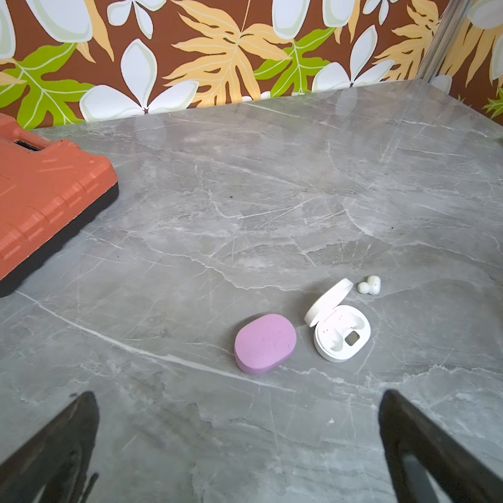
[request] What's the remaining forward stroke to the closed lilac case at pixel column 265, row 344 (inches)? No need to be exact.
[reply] 5 in in the pointing direction.
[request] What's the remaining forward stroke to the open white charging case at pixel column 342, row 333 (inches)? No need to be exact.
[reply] 6 in in the pointing direction.
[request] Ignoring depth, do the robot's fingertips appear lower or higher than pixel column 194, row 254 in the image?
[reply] The robot's fingertips are lower in the image.
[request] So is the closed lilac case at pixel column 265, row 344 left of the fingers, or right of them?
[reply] Hmm, right.
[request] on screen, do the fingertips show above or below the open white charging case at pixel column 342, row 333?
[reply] In the picture, the fingertips are below the open white charging case at pixel column 342, row 333.
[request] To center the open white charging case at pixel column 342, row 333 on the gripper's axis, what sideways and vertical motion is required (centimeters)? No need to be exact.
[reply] Move 10 cm right and 10 cm down.
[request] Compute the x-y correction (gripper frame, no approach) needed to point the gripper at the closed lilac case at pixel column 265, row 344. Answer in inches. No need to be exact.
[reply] The gripper should go 1 in right and 4 in down.
